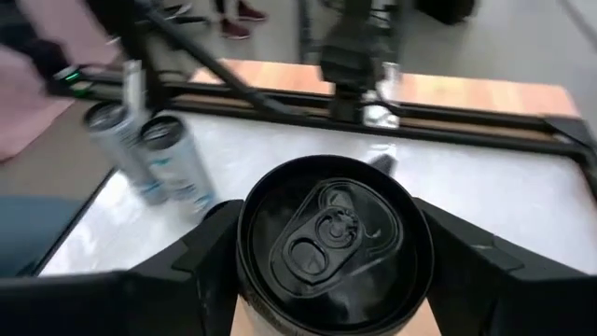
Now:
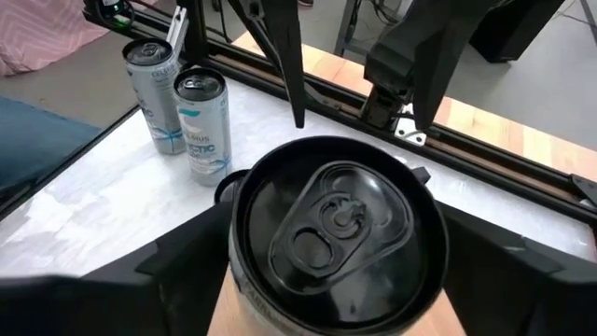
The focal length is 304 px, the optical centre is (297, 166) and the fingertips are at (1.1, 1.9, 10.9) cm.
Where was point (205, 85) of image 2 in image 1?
[169, 130]
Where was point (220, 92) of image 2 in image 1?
[183, 134]
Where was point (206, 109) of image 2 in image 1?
[176, 153]
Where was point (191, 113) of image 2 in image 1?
[162, 161]
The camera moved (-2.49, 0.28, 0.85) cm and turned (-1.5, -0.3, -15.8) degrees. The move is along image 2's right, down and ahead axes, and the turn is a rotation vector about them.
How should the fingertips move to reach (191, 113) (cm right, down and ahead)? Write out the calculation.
In image 1: (162, 161)
Lens distortion: small
Corrected for the turn = (162, 161) rotated by (1.5, 0.3, 15.8) degrees = (171, 117)
Disparity in x = 171 − 191 = -20 px
Pixels from centre = 171 − 297 = -126 px
Depth = (focal length × move right − pixels from centre × move ahead) / disparity = (304 × (-2.49) − (-126) × 0.85) / (-20) = (-756.96 − (-107.1)) / (-20) = -649.86 / (-20) = 32.5 cm
Right of the camera = (x − centre x) × depth / focal length = (191 − 297) × 32.5 / 304 = -11.3 cm
Down from the camera = (y − centre y) × depth / focal length = (113 − 166) × 32.5 / 304 = -5.7 cm
Offset = (right, down, depth) − fingertips = (-11.3, -5.7, 32.5) − (1.1, 1.9, 10.9) = (-12.4, -7.6, 21.6) cm
Between the fingers? no
